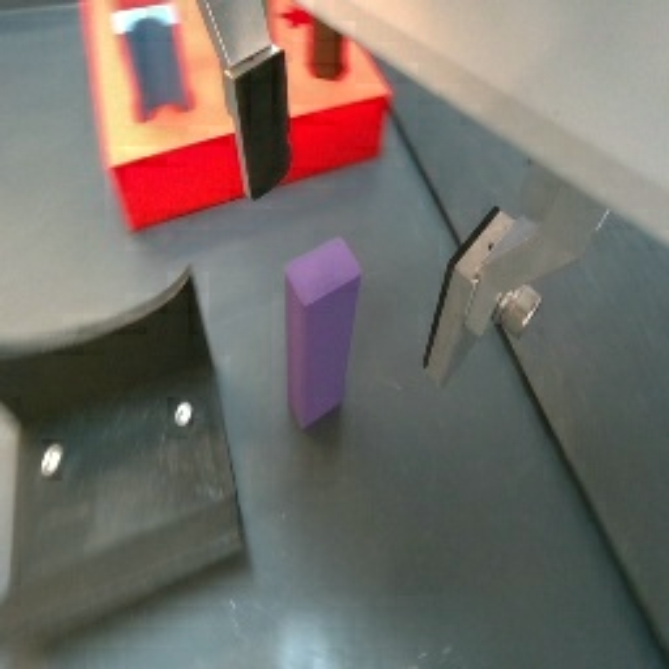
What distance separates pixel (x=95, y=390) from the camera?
0.249m
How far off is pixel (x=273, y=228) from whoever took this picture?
0.341m
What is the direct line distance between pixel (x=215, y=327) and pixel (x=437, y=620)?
0.200m
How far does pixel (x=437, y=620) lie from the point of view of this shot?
0.223m
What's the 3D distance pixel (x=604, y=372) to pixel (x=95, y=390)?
0.317m
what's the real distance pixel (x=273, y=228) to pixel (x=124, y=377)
0.148m
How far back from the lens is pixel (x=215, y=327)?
0.295m
